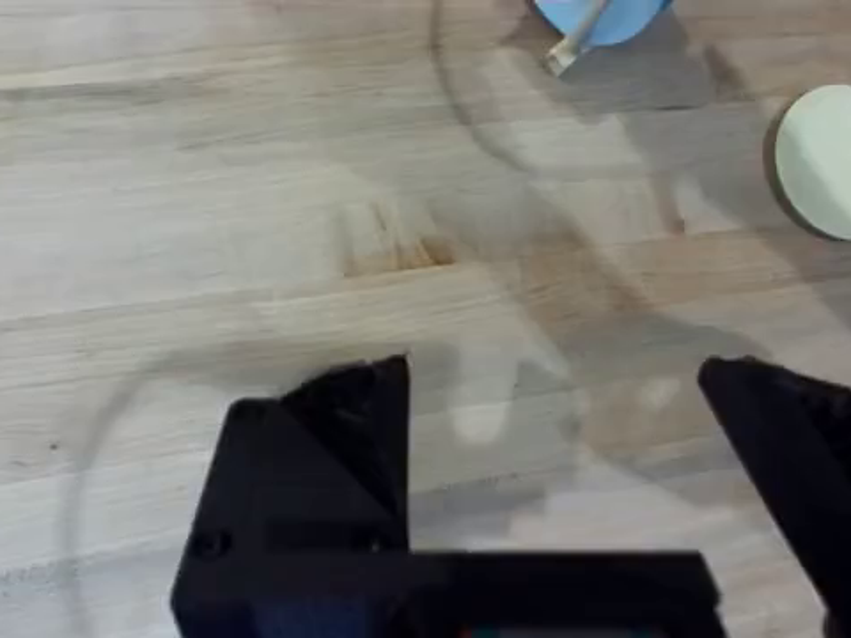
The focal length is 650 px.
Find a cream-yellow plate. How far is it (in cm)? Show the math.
Position in the image: (846, 156)
Edge pixels: (846, 85), (846, 238)
Size in the image = 238 - 85 = 153 px
Physical size ≈ 11.4 cm
Depth = focal length × physical size / size in the image = 650 × 11.4 / 153 = 48.4 cm
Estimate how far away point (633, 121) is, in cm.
44.6
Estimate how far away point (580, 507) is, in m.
0.412
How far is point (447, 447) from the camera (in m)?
0.402
